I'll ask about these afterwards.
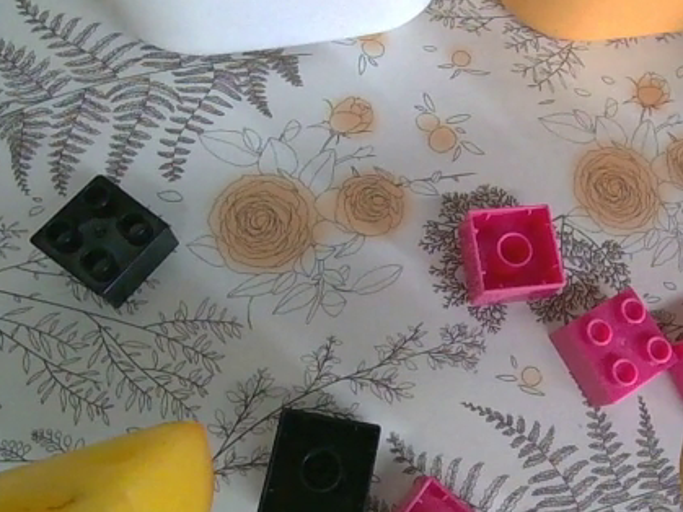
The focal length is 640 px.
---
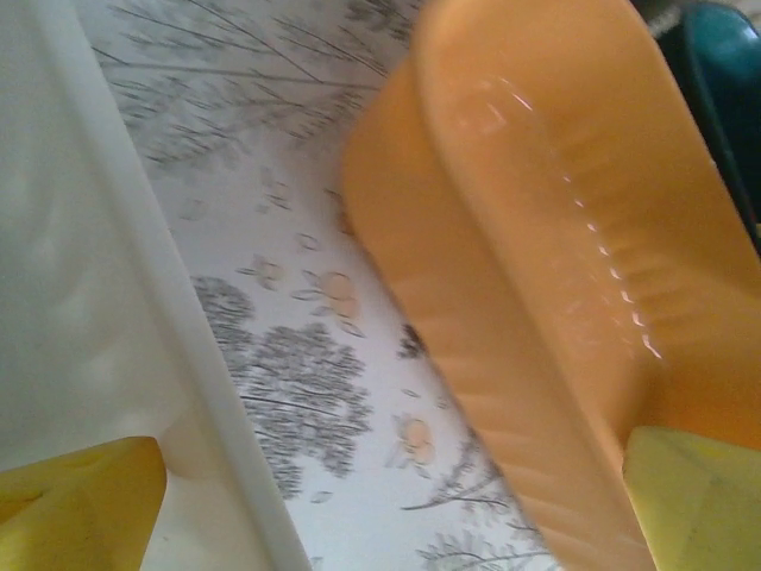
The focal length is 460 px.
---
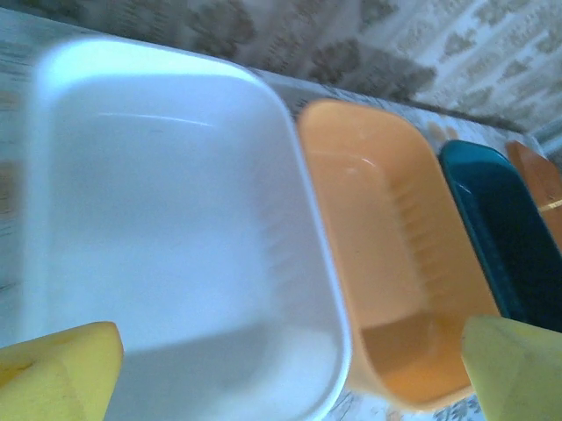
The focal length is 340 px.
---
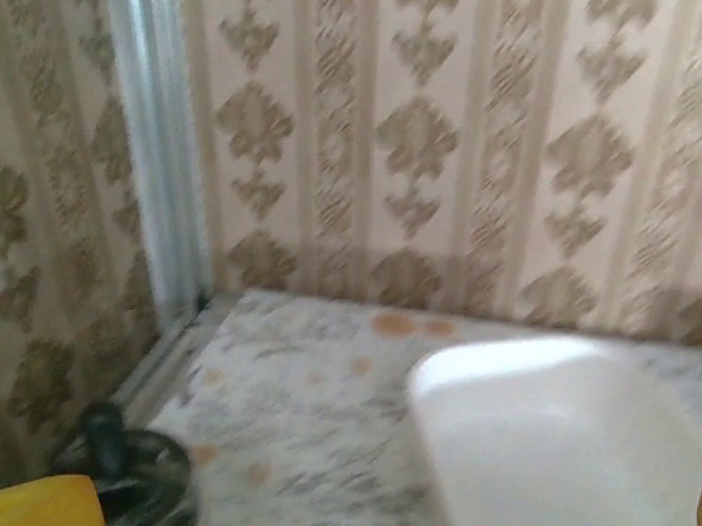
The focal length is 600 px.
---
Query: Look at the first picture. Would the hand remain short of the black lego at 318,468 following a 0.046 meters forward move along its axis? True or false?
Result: true
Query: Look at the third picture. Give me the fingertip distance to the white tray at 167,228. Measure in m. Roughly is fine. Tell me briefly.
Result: The gap from the gripper tips to the white tray at 167,228 is around 0.18 meters.
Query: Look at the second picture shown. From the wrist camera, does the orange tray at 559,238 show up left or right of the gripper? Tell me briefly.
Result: Aligning the TCP with the orange tray at 559,238 requires a shift to the right.
